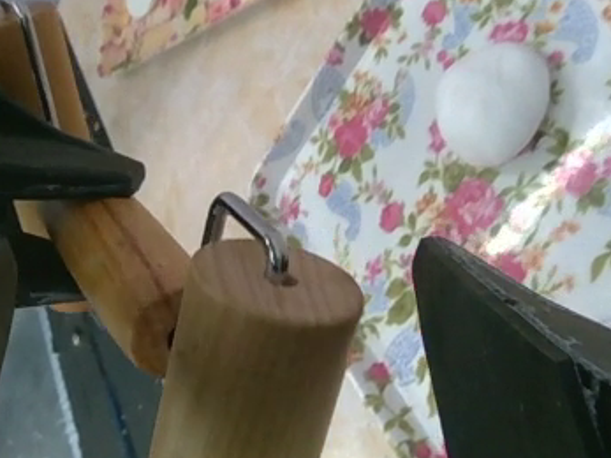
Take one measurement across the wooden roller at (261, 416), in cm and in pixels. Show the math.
Actual size ≈ 2.8 cm
Endpoints: (163, 395), (324, 431)
Size in the image = √((324 − 163)² + (431 − 395)²) = 165 px
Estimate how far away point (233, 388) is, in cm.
11.9
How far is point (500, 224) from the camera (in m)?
0.331
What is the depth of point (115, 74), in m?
0.686
